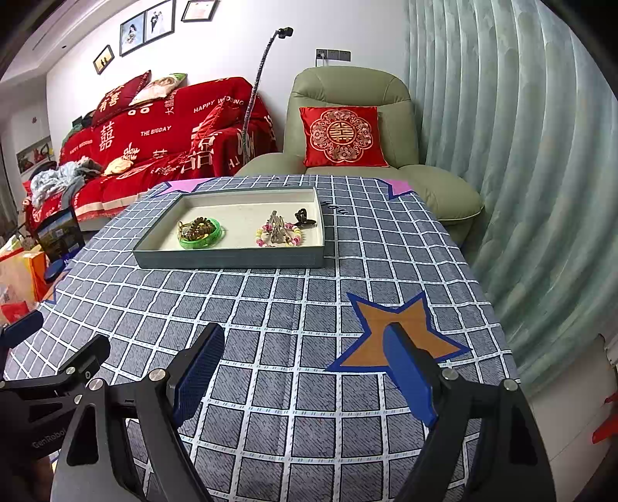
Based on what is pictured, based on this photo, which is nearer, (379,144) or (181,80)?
(379,144)

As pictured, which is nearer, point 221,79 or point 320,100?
point 320,100

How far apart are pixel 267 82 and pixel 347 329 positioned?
6.076 ft

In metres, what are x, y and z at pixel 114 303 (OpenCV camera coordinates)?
(-0.271, 0.056, 0.261)

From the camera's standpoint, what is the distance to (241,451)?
14.4cm

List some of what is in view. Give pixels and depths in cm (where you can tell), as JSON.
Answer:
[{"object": "green bangle", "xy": [203, 240]}, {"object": "pastel bead bracelet", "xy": [279, 236]}, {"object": "green armchair", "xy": [348, 128], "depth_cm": 101.6}]

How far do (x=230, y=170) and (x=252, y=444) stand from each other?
1.037 metres

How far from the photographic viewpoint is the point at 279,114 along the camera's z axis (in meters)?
1.508

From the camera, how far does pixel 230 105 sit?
131.0 cm

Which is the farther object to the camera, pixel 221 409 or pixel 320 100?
pixel 320 100

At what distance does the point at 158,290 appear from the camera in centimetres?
28.3

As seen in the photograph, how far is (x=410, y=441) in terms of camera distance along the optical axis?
145 millimetres

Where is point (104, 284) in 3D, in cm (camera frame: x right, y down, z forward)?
(-32.5, 3.2, 28.8)

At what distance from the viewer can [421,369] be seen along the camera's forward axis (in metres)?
0.072

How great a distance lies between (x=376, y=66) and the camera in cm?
126.3

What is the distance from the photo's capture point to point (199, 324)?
24.4 cm

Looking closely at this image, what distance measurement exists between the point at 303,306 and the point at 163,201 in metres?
0.487

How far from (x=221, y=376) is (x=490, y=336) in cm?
30.8
